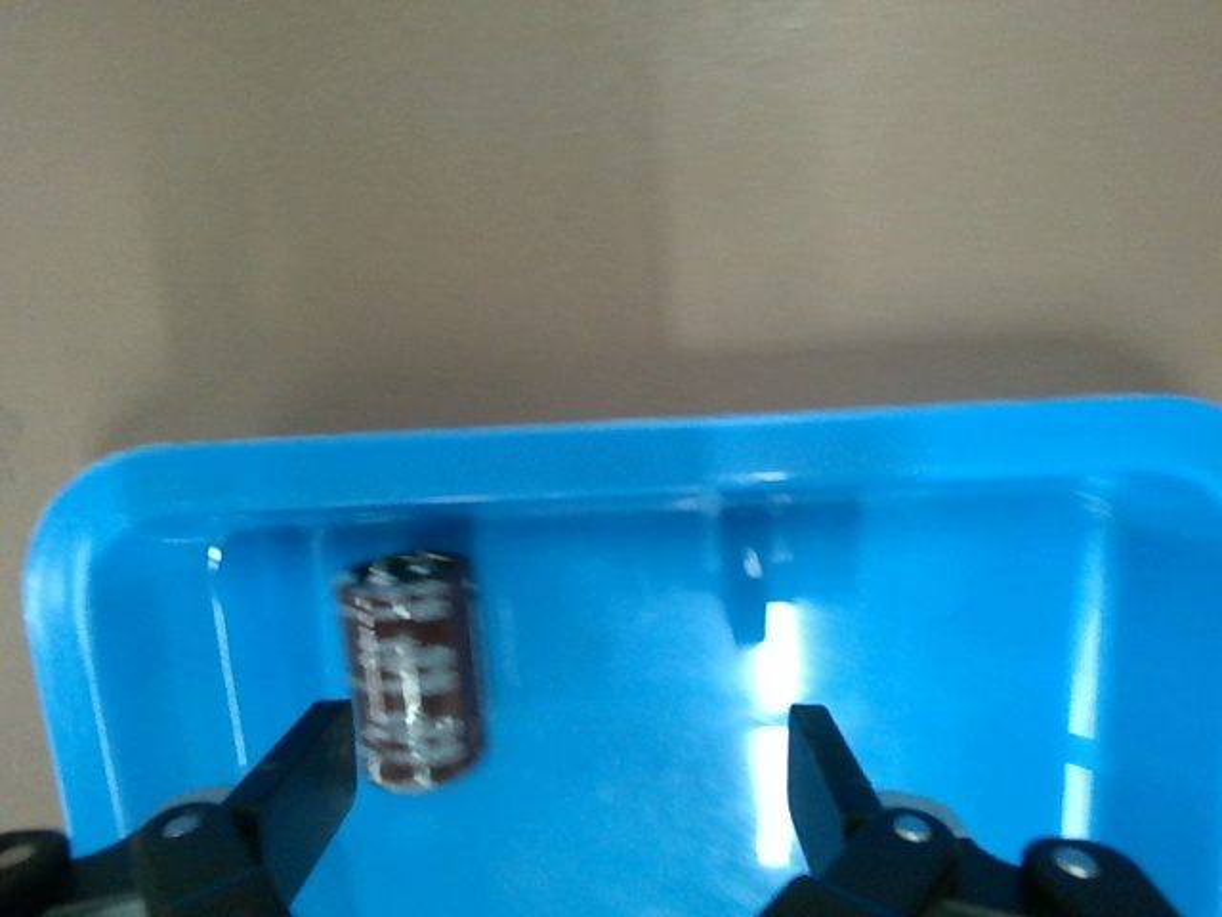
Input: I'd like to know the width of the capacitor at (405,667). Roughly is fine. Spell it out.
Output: one inch
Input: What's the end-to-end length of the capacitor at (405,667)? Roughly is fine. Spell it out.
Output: two inches
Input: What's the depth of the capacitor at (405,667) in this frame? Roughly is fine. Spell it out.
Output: six inches
